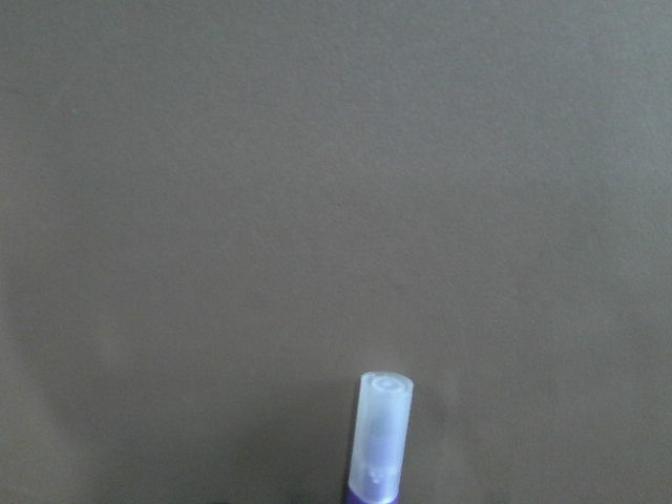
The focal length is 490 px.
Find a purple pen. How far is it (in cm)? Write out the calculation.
Location: (385, 393)
Opposite edges: (353, 436), (405, 442)
Size in pixels = √((405 - 353)² + (442 - 436)²) = 52 px
Actual size ≈ 1.5 cm
Distance = focal length · actual size / size in pixels = 490 · 1.5 / 52 = 14.1 cm
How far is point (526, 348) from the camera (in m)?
0.15
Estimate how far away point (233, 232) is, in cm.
14.4
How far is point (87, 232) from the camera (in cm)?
14.3
